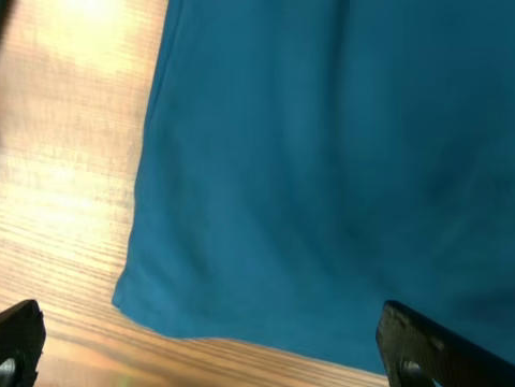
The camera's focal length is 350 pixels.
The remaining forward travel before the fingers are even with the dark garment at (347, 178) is 131 mm.
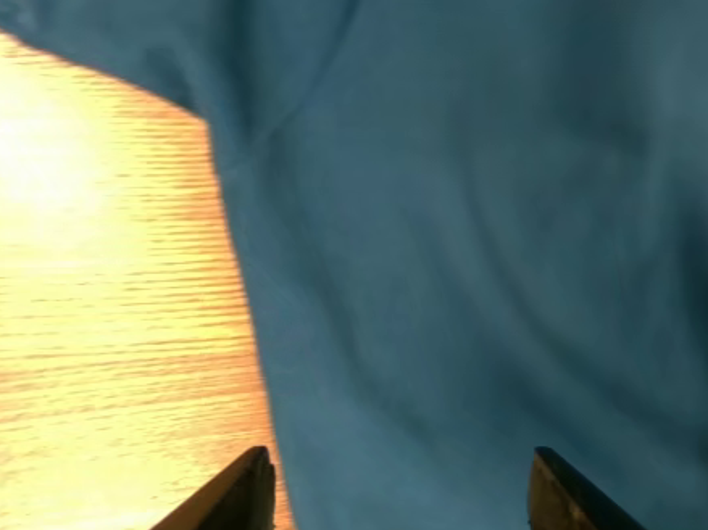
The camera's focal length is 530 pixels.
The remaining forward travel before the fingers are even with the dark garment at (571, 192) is 133 mm.
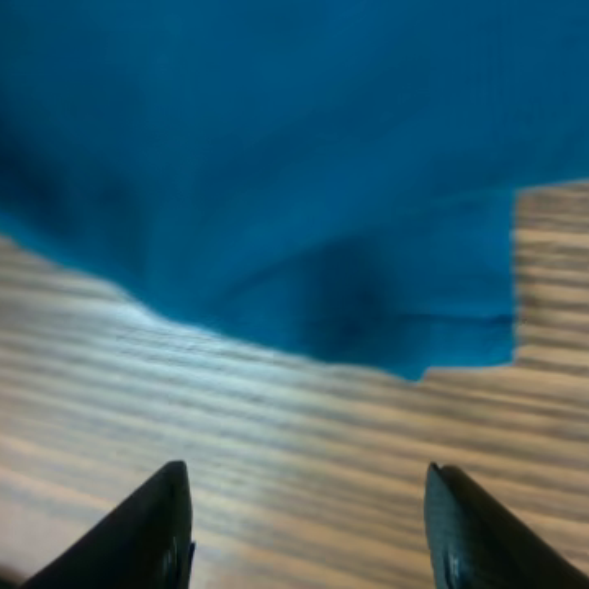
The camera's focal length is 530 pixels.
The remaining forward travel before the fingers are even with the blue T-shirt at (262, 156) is 34 mm.
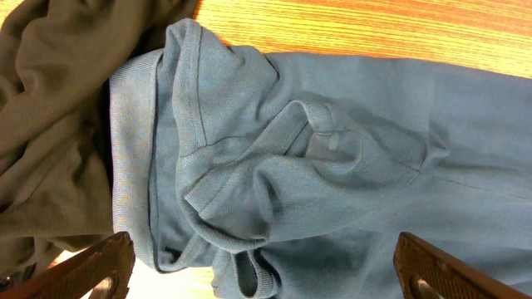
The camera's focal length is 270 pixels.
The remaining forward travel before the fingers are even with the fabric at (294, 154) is 144 mm.
